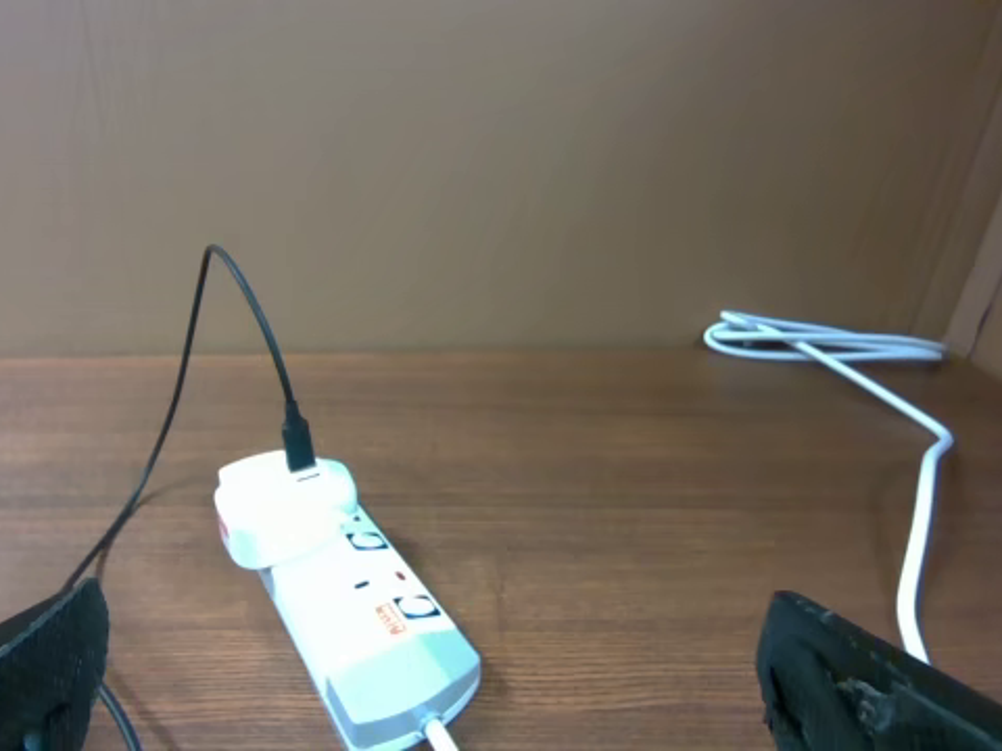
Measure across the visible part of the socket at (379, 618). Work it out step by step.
True span ≈ 6.8 cm
Edges: (307, 672), (425, 585)
Apparent span = √((425 − 307)² + (672 − 585)²) = 147 px
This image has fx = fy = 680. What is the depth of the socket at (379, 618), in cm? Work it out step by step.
Distance = focal length × true span ÷ apparent span = 680 × 6.8 ÷ 147 = 31.5 cm
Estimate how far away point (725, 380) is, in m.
0.59
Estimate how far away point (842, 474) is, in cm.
45.9
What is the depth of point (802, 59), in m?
0.55
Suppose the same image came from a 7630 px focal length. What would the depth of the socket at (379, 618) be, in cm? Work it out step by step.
Distance = focal length × true span ÷ apparent span = 7630 × 6.8 ÷ 147 = 353.0 cm
